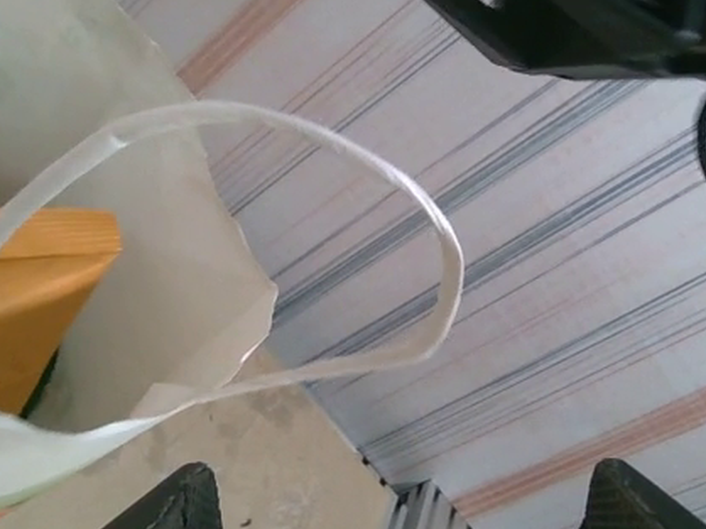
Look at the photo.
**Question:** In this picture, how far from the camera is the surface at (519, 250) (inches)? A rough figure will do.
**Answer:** 23 inches

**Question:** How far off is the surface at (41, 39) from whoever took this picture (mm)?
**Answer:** 268 millimetres

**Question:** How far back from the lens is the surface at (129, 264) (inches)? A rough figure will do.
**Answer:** 10 inches

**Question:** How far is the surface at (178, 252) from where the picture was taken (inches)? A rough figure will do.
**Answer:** 10 inches

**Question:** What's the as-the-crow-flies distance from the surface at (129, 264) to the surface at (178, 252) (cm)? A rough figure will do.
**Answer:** 3 centimetres

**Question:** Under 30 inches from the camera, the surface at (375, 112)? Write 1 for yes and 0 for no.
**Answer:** 1

